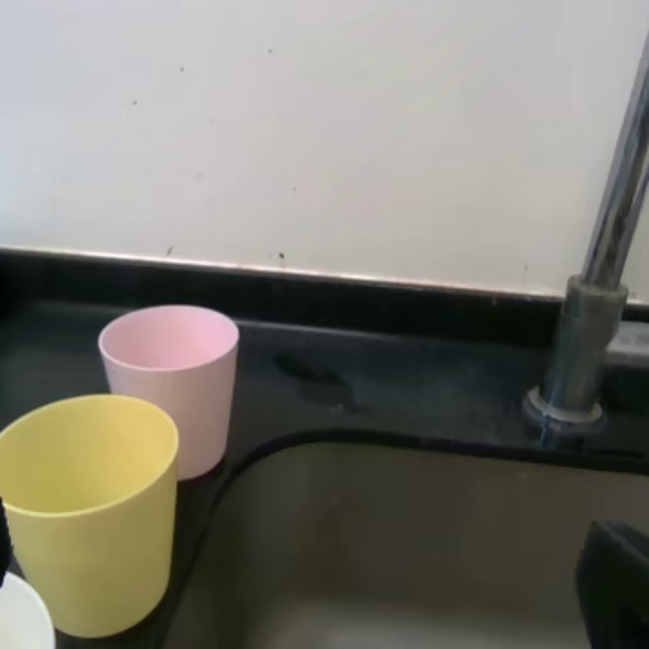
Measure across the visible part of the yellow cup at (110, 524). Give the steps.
Real span ≈ 10.0 cm
Edges: (55, 403), (149, 609)
Apparent span = √((149 − 55)² + (609 − 403)²) = 226 px
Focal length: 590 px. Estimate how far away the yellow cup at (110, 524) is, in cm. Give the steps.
Distance from the camera = focal length × real span / apparent span = 590 × 10.0 / 226 = 26.1 cm
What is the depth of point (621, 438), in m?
0.394
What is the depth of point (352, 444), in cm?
39.0
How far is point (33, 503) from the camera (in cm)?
25.3
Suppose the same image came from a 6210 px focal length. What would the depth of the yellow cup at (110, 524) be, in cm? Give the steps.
Distance from the camera = focal length × real span / apparent span = 6210 × 10.0 / 226 = 274.8 cm
